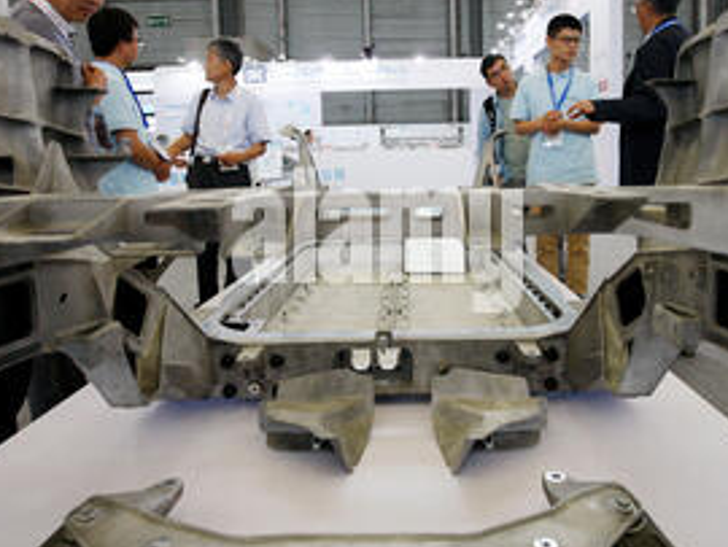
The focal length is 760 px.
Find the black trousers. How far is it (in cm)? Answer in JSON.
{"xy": [214, 249], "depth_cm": 433.8}
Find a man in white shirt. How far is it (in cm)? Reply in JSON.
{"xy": [222, 144], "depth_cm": 449.7}
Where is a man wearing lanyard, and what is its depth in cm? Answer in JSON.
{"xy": [559, 138], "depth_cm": 430.9}
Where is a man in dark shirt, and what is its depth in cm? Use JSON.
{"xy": [637, 84], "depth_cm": 372.9}
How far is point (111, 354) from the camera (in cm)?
219.8
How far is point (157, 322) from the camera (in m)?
2.28
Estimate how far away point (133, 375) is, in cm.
224.9
